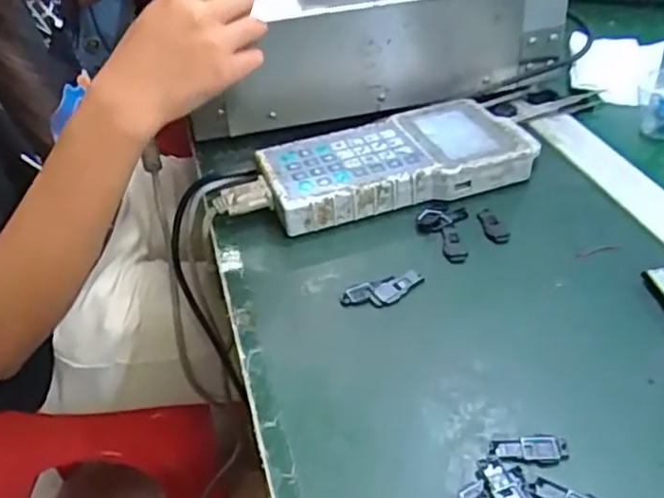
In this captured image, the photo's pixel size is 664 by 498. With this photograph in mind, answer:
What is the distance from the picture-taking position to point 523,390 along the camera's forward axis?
0.385 meters

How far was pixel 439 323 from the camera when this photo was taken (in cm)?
43.9

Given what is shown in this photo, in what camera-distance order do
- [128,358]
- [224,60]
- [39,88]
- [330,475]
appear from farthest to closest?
[128,358], [39,88], [224,60], [330,475]

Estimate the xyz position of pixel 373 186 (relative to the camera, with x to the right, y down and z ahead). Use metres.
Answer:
(0.031, -0.047, 0.512)

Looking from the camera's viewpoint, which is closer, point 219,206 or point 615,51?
point 219,206

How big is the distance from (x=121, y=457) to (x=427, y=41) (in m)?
0.583

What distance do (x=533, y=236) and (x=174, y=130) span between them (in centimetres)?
52.9

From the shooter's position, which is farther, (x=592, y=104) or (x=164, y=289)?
(x=164, y=289)

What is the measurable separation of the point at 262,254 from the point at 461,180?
161 mm

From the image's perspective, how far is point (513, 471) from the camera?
0.342m

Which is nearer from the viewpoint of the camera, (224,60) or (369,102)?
(224,60)

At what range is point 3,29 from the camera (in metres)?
0.583

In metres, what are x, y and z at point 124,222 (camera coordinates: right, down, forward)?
(-0.241, -0.030, 0.810)

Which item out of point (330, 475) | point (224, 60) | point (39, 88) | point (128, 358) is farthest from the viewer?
point (128, 358)

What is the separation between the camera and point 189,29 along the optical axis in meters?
0.487

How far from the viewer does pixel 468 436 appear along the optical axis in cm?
36.3

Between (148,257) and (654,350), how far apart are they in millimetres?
554

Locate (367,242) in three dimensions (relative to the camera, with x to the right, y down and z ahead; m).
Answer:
(0.026, -0.004, 0.502)

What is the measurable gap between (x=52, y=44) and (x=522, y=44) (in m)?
0.517

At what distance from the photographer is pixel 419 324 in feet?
1.448

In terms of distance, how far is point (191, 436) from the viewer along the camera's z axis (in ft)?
2.721

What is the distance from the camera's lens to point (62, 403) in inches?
28.91

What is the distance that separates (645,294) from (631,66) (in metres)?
0.377
